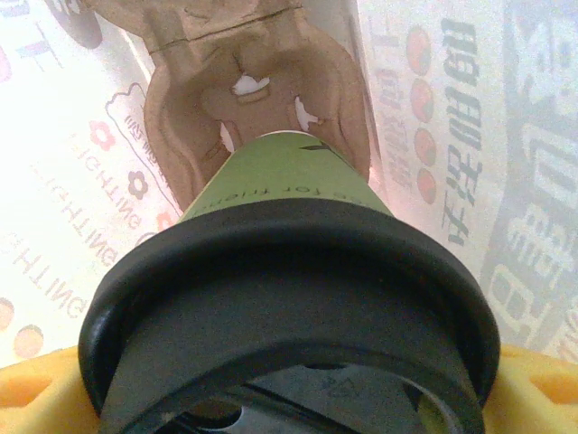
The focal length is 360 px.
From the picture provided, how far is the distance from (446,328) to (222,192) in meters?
0.053

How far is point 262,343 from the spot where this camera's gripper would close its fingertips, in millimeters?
51

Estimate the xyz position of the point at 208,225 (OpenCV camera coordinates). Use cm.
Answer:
(-1.3, 0.1, 5.6)

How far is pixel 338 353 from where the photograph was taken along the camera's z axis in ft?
0.154

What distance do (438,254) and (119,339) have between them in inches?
2.32

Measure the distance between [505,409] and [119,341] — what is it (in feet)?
0.225

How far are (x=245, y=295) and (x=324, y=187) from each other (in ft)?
0.104

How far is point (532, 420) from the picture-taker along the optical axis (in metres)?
0.057

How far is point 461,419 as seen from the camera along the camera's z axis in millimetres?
57

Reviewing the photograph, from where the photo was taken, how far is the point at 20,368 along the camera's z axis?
2.79 inches

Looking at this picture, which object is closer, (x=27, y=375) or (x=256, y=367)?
(x=256, y=367)

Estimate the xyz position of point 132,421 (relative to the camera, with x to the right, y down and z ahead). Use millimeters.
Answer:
(-23, 29, 51)

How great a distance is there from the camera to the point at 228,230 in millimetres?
54

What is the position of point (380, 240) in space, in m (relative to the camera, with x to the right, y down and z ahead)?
(0.014, 0.003, 0.055)

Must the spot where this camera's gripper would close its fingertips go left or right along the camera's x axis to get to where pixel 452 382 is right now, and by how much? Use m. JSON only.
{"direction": "right", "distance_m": 0.025}

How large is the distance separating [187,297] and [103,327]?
0.058 feet

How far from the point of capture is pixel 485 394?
0.071m

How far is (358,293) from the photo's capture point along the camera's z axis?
0.176 ft

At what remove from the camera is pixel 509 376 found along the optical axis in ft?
0.224

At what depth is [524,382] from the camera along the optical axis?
0.066 m

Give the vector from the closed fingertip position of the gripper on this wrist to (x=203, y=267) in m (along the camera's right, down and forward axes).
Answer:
(-0.015, -0.028, -0.036)
